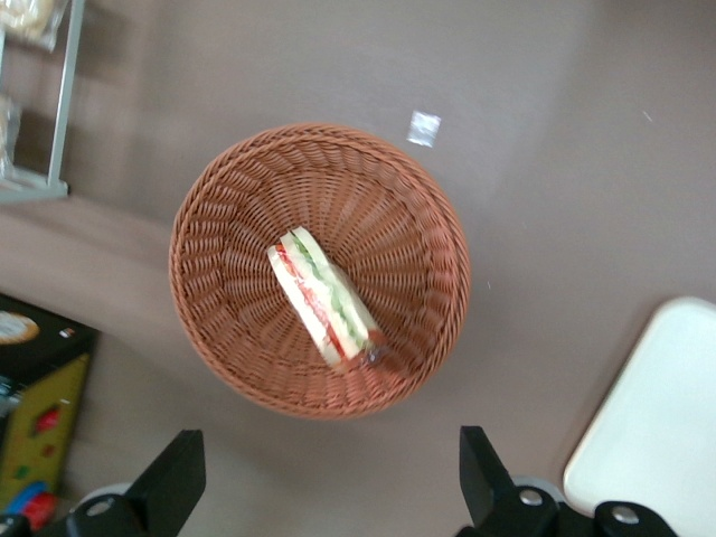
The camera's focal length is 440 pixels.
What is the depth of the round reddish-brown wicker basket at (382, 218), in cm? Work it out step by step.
Actual size: about 29.2 cm
Edges: (170, 271), (469, 271)
Size in pixels = 469 - 170 = 299 px
Distance from the camera = focal length * actual size / size in pixels = 440 * 29.2 / 299 = 43.0 cm
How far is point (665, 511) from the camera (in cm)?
50.8
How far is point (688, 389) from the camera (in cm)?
47.3
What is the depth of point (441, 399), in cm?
50.0
